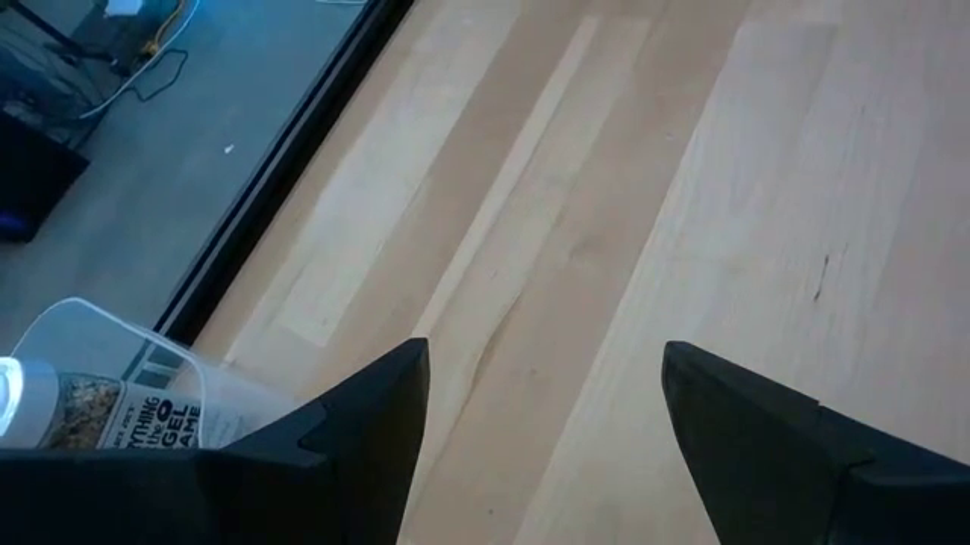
The white-lidded spice jar at pixel (x=65, y=409) closer than 110 millimeters to the fingertips? no
